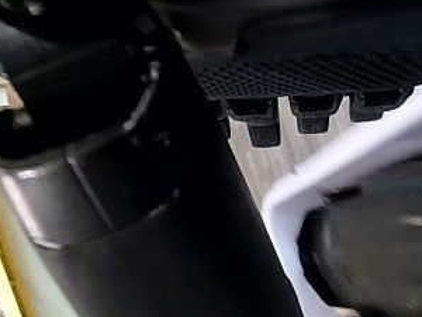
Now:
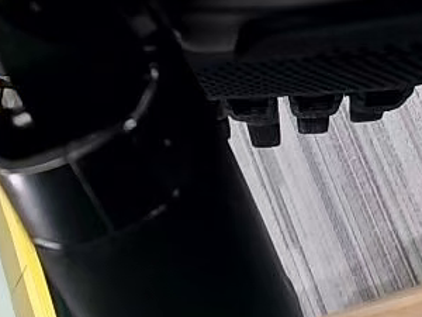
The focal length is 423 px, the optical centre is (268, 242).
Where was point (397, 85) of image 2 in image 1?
on the gripper
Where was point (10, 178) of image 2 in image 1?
on the gripper
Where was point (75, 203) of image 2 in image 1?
on the gripper
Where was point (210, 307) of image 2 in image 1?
on the gripper
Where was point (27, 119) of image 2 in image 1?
on the gripper
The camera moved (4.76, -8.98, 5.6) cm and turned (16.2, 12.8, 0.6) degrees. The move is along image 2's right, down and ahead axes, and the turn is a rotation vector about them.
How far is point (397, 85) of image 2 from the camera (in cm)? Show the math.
Same point in image 1: it moves with the camera, so can't triangulate
Depth: about 8.4 cm
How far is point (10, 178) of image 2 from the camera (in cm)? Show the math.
Same point in image 1: it moves with the camera, so can't triangulate
Depth: about 5.7 cm
